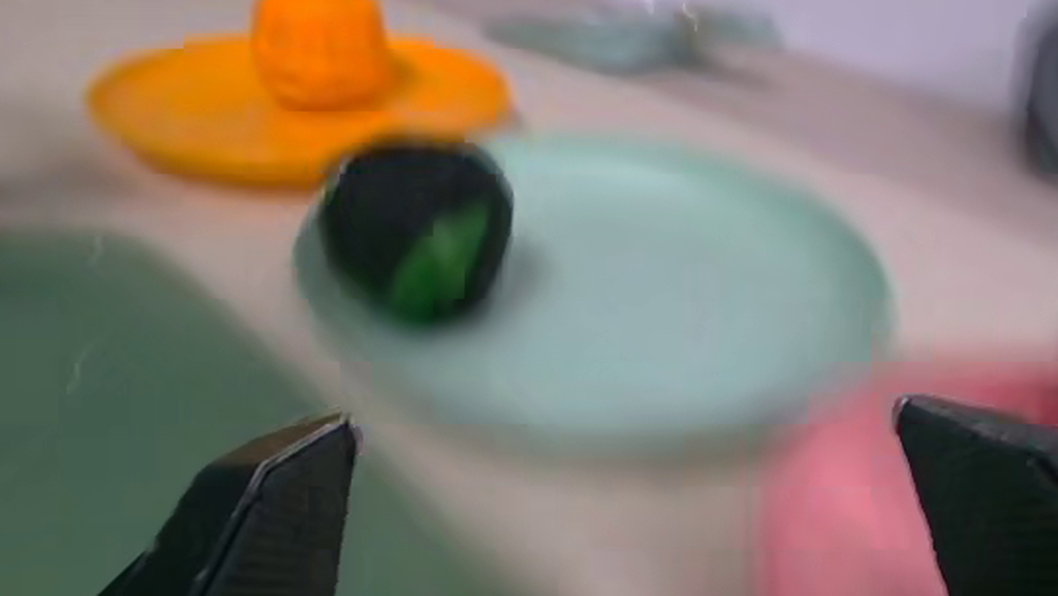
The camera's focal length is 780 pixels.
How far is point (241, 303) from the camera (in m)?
0.255
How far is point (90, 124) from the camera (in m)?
0.375
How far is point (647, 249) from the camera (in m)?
0.298
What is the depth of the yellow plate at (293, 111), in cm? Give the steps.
True span ≈ 19.8 cm
Opposite edges: (90, 109), (506, 114)
Apparent span = √((506 - 90)² + (114 - 109)²) = 416 px
Distance from the camera = focal length · true span / apparent span = 780 · 19.8 / 416 = 37.1 cm
